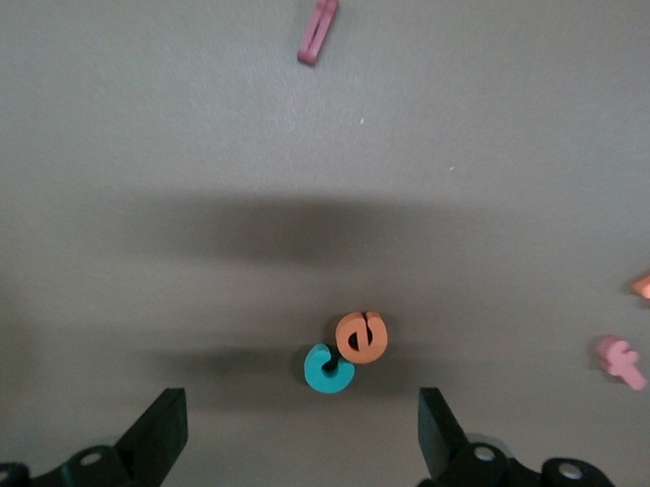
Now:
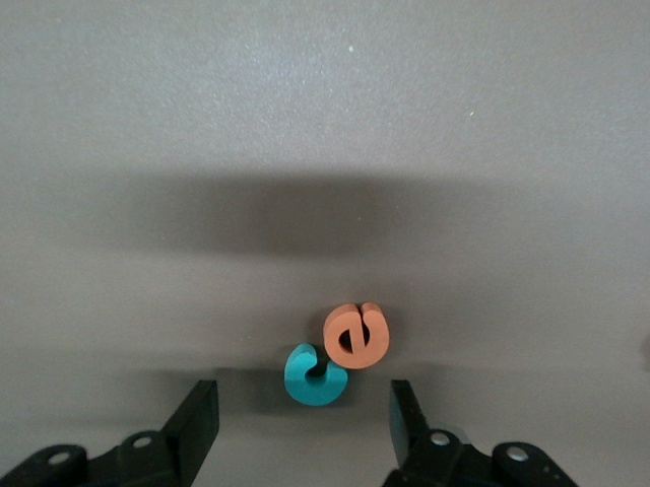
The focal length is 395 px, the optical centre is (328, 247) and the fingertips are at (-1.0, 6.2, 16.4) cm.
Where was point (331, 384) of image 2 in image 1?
[342, 376]
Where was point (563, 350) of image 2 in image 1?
[530, 346]
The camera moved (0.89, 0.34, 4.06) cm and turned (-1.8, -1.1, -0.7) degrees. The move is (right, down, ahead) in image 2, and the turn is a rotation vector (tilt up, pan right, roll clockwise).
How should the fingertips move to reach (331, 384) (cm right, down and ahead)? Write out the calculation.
Match in image 1: (342, 376)
Lens distortion: small
Corrected for the turn = (342, 376) rotated by (1.8, 1.1, 0.7) degrees = (348, 363)
Shift in y = 363 - 384 = -21 px
Pixels from centre = 363 - 247 = 116 px
Depth = (focal length × move down - pixels from centre × move ahead) / shift = (395 × 0.34 - 116 × 4.06) / (-21) = (134.3 - 470.96) / (-21) = -336.66 / (-21) = 16.0 cm
Right of the camera = (x - centre x) × depth / focal length = (331 - 328) × 16.0 / 395 = 0.1 cm
Down from the camera = (y - centre y) × depth / focal length = (384 - 247) × 16.0 / 395 = 5.5 cm
Offset = (right, down, depth) - fingertips = (0.1, 5.5, 16.0) - (-1.0, 6.2, 16.4) = (1.1, -0.7, -0.4) cm
Would the fingertips close on that exact spot? yes
